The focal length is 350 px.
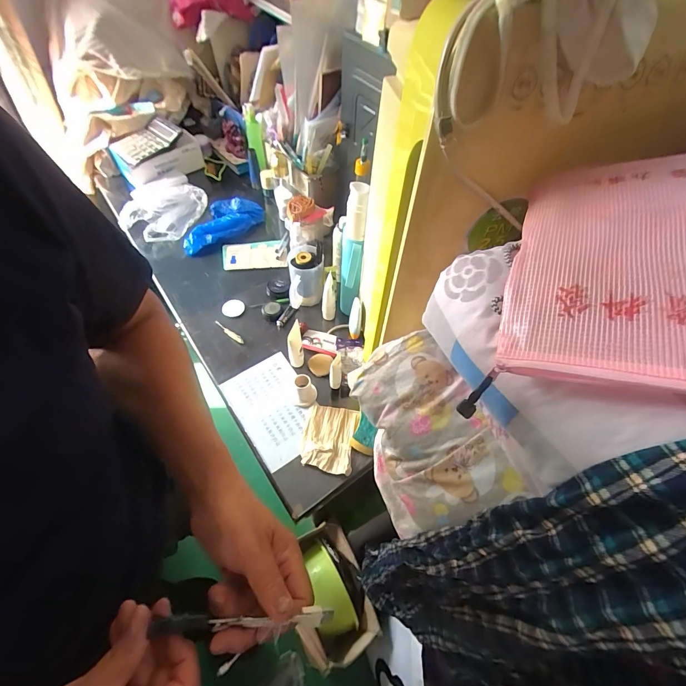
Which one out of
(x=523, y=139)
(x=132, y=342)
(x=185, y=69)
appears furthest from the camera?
(x=185, y=69)

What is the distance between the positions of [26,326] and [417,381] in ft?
1.16

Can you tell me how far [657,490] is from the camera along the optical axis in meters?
0.18

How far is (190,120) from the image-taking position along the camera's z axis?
4.104 feet

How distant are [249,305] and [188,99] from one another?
35.53 inches

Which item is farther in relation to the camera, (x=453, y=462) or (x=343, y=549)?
(x=343, y=549)

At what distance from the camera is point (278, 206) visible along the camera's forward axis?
3.440ft

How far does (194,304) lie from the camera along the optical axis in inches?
33.88

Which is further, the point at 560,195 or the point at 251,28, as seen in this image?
the point at 251,28

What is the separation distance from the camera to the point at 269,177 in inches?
41.34

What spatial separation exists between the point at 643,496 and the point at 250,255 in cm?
92.1

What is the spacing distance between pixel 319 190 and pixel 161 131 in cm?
57.7

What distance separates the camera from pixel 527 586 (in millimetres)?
257

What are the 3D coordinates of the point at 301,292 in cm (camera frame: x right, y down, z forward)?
(-9.7, -11.9, 83.1)

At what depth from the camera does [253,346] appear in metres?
0.78

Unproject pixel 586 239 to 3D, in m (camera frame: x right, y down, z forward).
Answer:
(0.175, -0.074, 0.254)

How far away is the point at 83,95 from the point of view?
1117 millimetres

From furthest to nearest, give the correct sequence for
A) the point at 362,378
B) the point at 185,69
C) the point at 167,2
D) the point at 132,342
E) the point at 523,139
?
the point at 185,69, the point at 167,2, the point at 362,378, the point at 132,342, the point at 523,139

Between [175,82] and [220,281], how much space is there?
744 mm

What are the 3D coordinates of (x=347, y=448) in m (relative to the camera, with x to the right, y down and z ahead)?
(0.008, 0.193, 0.646)

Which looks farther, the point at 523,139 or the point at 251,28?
the point at 251,28

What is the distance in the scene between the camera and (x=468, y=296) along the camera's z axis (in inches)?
11.48

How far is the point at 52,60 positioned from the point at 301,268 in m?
1.10
